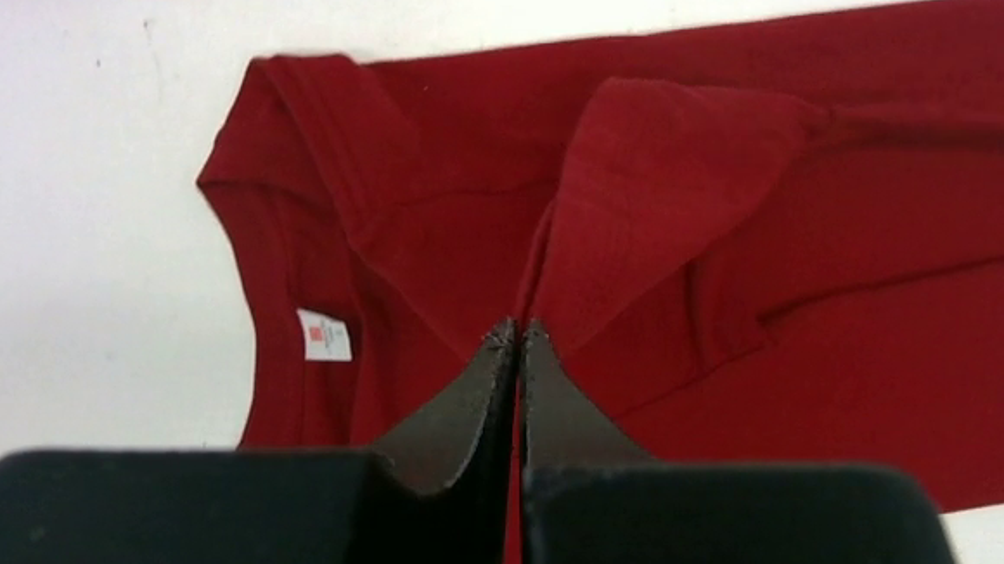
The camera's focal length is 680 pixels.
In the image, to move the white label to the cloth at pixel (795, 237), is the direction down or up?
up
Is the width of the white label larger than 4 cm?
no
For a robot that picked up the white label, which way would it carry it to reach the cloth at pixel (795, 237), left or right in the frame?
right
